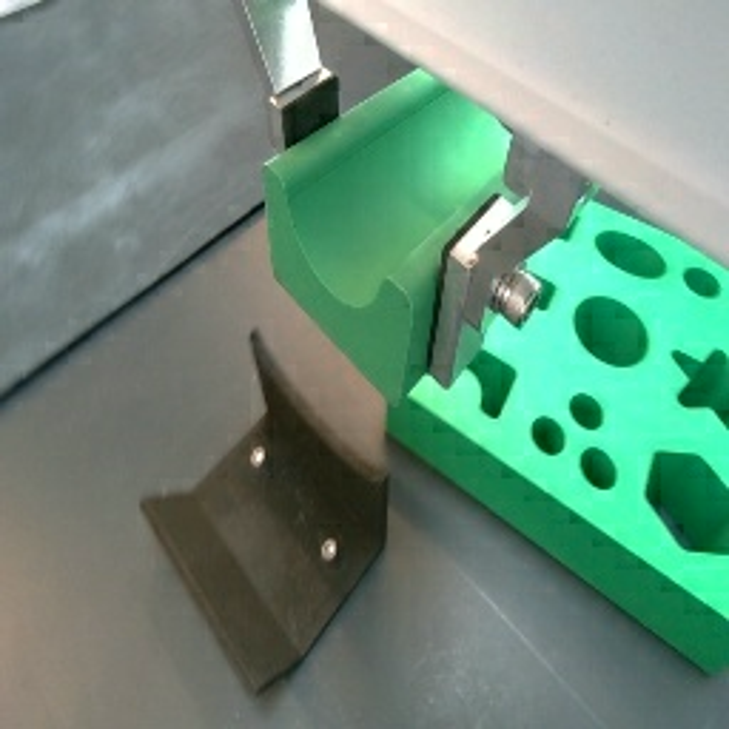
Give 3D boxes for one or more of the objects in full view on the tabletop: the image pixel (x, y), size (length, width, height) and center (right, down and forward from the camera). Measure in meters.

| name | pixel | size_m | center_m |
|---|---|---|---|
| black metal bracket | [280, 533] | [0.117, 0.103, 0.060] | [-0.064, 0.072, 0.279] |

